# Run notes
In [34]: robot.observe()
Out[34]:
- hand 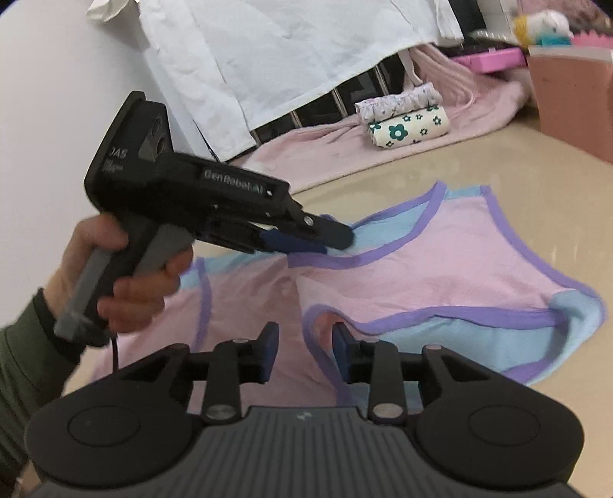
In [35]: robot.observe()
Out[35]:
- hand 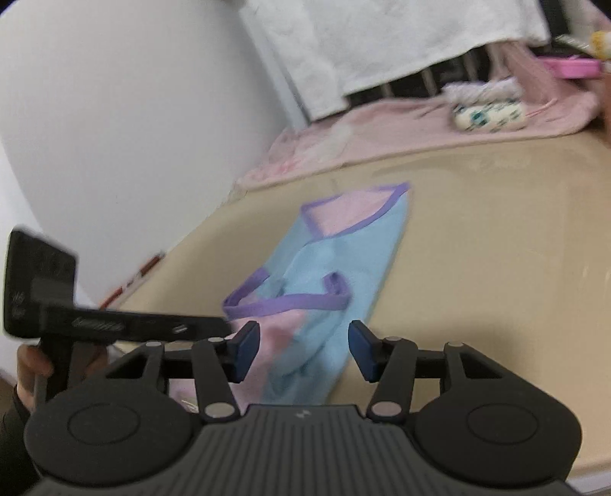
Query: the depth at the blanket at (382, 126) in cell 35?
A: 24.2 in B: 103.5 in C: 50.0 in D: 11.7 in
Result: A
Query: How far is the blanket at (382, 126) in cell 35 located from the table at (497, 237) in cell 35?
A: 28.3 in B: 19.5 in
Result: B
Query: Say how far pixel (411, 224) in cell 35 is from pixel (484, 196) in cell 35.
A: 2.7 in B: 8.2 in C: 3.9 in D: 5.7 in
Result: C
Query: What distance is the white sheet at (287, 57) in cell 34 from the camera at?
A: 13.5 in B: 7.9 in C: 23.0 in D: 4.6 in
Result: C
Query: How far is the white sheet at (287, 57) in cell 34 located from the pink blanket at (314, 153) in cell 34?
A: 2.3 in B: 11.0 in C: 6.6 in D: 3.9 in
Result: B
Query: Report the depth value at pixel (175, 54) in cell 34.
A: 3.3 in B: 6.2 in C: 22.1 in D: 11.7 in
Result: C
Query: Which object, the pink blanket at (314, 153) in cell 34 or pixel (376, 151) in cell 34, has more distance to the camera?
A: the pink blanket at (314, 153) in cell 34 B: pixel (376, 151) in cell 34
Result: A
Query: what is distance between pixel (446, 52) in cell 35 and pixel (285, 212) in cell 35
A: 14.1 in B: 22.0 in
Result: B
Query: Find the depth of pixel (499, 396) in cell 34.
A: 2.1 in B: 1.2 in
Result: A
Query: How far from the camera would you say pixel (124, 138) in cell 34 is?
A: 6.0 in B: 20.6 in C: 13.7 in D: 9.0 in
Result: A
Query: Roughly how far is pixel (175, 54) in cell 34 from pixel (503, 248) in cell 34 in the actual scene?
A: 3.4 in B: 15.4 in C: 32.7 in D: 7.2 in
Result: C
